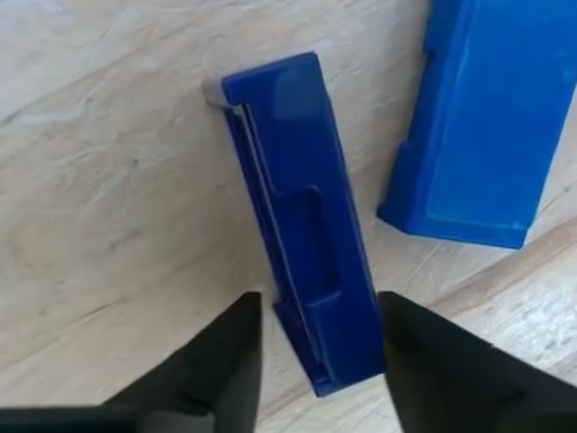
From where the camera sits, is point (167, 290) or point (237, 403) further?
point (167, 290)

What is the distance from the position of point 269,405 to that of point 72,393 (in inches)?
2.07

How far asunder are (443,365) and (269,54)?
0.072m

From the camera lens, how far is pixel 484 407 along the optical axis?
0.060 metres

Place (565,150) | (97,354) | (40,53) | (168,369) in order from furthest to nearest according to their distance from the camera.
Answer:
(565,150)
(97,354)
(40,53)
(168,369)

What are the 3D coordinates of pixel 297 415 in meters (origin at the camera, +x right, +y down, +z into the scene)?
(0.003, 0.058, 0.130)

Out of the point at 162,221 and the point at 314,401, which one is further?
the point at 314,401

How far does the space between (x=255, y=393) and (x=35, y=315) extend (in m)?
0.056

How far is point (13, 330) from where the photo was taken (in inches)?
4.00

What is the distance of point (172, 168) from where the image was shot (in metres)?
0.102

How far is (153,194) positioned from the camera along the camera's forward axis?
0.102m

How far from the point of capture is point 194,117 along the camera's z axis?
10.0cm

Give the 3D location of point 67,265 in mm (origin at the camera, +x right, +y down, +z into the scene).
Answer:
(-51, 11, 101)

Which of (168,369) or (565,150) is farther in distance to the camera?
(565,150)

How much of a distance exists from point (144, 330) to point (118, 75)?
0.060 metres

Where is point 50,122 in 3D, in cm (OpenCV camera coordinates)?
(-5.0, -2.0, 9.2)

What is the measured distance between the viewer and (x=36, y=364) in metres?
0.105

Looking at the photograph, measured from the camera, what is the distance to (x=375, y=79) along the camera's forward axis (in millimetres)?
109

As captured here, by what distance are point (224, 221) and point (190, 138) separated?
0.021 meters

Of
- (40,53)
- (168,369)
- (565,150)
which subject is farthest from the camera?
(565,150)

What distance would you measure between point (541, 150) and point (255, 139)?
7.5 centimetres

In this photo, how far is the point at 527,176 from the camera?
0.108 metres

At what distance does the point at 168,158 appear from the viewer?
101mm
